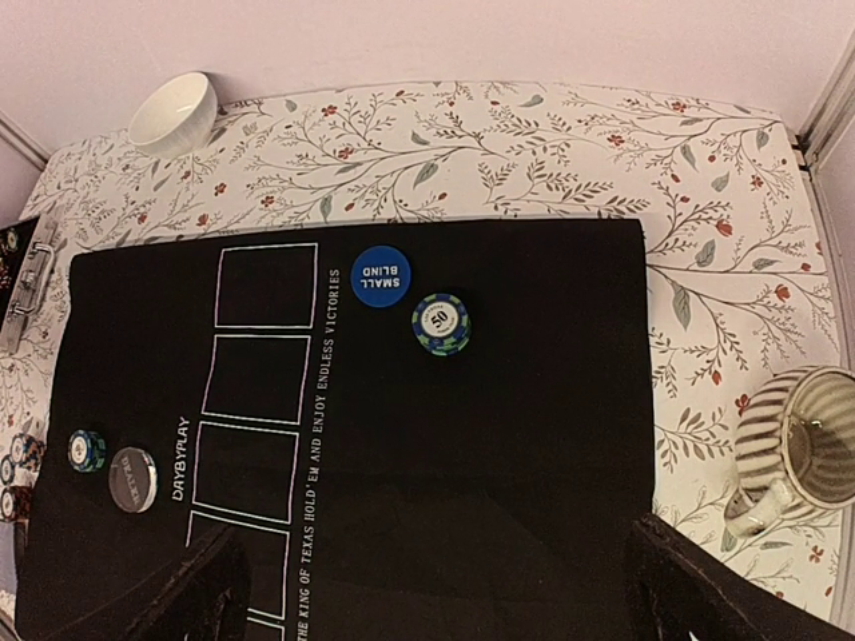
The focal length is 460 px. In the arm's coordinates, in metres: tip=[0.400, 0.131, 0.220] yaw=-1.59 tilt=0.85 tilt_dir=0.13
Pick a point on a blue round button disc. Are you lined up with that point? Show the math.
Blue round button disc: pixel (381, 267)
Where the gripper would land if lowered straight down: (489, 514)
Gap right in the picture ≈ -0.072 m
Gap up in the picture ≈ 0.185 m
Picture right, in the arm's axes = (cos(yaw), sin(yaw)) = (cos(-1.59), sin(-1.59)) = (-0.019, -1.000)
Picture up, in the arm's axes = (-sin(yaw), cos(yaw)) = (1.000, -0.019)
Move = gap right * picture right + gap up * picture up = -0.072 * (-0.019, -1.000) + 0.185 * (1.000, -0.019) = (0.186, 0.068) m
Goal = tip + move = (0.400, 0.131) + (0.186, 0.068) = (0.586, 0.199) m
Length of the move = sqrt(0.186^2 + 0.068^2) = 0.198 m
Lined up (within 0.02 m)? 0.198 >= 0.02, so no
